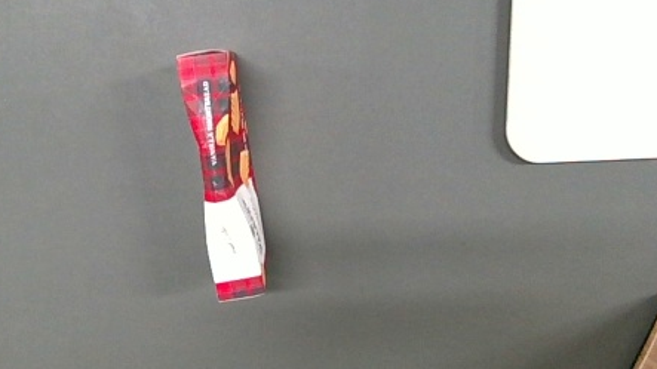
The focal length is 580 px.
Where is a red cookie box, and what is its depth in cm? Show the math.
Pixel: (226, 181)
Edge pixels: (204, 51), (244, 297)
Size in the image = √((244 - 204)² + (297 - 51)²) = 249 px
Actual size ≈ 21.1 cm
Depth = focal length · actual size / size in the image = 580 · 21.1 / 249 = 49.1 cm
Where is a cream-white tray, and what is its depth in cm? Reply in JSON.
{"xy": [611, 11], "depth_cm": 53.9}
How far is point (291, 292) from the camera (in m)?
0.61
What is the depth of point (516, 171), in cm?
57.6
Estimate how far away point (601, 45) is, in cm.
54.6
